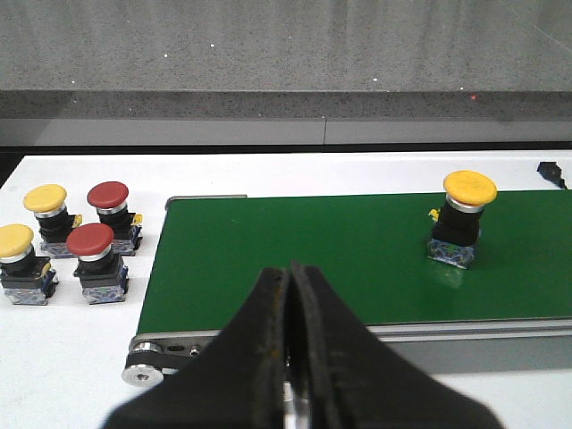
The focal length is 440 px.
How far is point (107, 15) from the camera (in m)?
0.78
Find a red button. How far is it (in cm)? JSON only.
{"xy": [105, 196], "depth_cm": 42.5}
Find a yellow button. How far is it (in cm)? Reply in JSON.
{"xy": [467, 187], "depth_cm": 34.3}
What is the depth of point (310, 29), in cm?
73.4
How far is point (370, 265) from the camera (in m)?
0.37
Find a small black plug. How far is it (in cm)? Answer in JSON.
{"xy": [549, 170], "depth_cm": 57.1}
